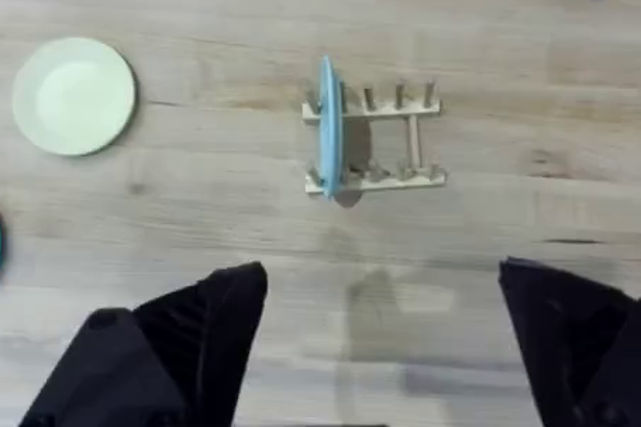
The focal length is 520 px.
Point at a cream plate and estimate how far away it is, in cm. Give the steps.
Position in the image: (73, 85)
Opposite edges: (13, 97), (134, 97)
Size in pixels = 134 - 13 = 121 px
True size ≈ 11.6 cm
Depth = focal length * true size / size in pixels = 520 * 11.6 / 121 = 49.9 cm
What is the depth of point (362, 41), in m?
0.494
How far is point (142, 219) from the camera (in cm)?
47.7
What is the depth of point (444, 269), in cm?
47.0
